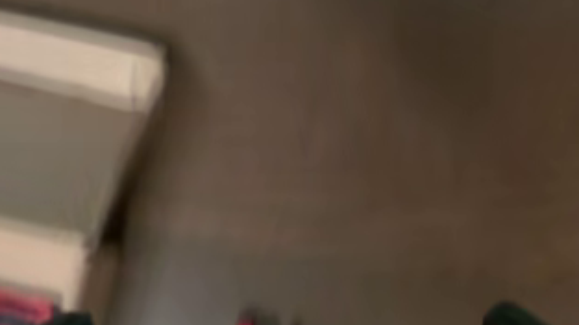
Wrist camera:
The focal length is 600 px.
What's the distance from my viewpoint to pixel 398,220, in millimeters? Around 416 millimeters
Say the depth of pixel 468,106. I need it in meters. Around 0.433 meters
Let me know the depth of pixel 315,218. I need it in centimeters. Around 41.0 centimeters
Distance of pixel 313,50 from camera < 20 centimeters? No
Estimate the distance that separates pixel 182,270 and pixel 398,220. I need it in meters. Around 0.150 meters
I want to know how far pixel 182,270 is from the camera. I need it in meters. Around 0.396 meters
